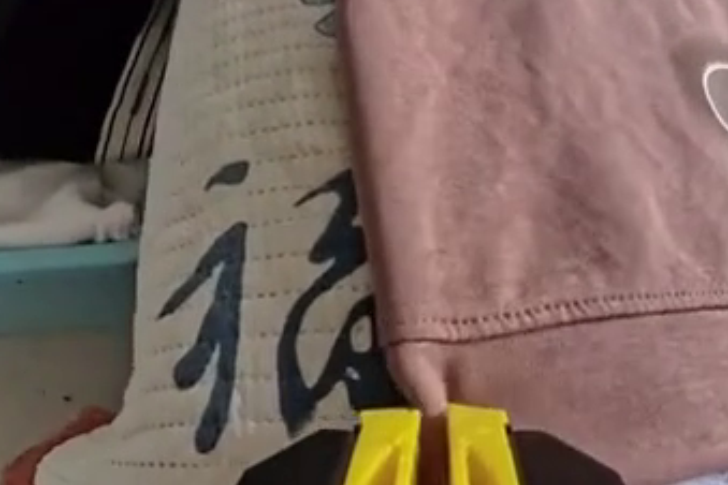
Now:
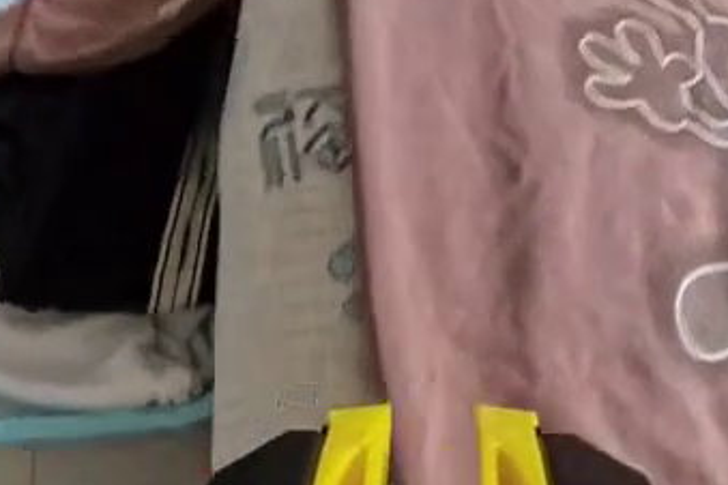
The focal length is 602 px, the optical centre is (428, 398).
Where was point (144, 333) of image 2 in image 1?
[88, 183]
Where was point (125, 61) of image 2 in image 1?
out of view
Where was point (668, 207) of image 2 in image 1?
[685, 4]
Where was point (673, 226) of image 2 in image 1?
[691, 21]
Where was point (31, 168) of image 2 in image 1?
out of view
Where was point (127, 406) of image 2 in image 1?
[61, 242]
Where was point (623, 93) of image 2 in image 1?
out of view
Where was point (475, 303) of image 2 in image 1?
[474, 40]
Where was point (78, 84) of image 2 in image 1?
out of view
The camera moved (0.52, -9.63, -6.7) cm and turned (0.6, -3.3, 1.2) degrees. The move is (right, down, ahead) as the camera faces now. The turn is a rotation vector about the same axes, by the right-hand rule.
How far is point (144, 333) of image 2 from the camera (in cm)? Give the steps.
In image 1: (88, 183)
Lens distortion: too large to triangulate
Depth by eye ≈ 47.8 cm
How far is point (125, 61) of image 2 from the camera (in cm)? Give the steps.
In image 1: out of view, so can't triangulate
Depth by eye ≈ 43.4 cm
